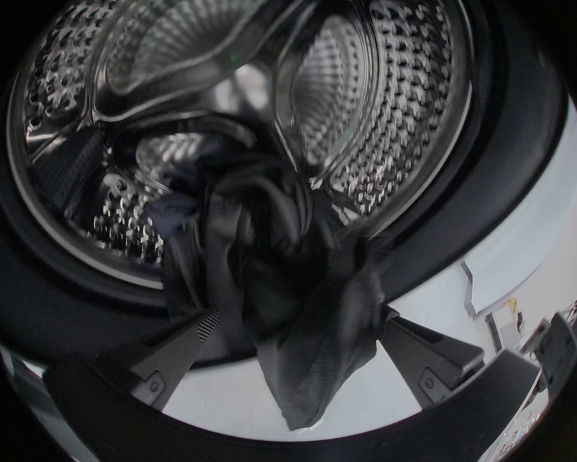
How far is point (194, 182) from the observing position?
0.881 ft

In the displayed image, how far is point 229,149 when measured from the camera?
0.233 meters

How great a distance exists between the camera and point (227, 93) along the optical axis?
163 mm

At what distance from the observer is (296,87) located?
0.179m

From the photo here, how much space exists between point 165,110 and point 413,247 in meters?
0.356

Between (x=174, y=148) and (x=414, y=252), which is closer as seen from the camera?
(x=414, y=252)

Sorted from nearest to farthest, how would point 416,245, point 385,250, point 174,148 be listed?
point 416,245
point 385,250
point 174,148

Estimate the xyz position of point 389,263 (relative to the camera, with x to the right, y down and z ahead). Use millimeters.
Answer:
(111, 36, 152)

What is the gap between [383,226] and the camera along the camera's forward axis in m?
0.165

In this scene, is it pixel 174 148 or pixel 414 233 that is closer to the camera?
pixel 414 233

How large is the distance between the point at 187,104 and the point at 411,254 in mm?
334

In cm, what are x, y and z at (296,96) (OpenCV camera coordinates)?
(1.2, -20.2, 19.0)

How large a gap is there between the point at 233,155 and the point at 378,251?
0.837 feet

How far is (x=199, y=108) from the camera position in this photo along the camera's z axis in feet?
0.552

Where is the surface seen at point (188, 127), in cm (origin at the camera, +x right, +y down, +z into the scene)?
(-15.0, -15.6, 18.4)

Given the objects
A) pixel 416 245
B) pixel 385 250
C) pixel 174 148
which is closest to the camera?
pixel 416 245

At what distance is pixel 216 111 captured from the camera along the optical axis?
0.590 ft

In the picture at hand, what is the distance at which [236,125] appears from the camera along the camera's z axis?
8.08 inches

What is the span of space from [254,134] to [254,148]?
0.078 feet

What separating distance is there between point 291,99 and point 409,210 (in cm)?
22.0

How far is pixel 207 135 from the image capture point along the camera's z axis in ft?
0.671

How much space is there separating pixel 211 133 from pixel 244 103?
6.9cm
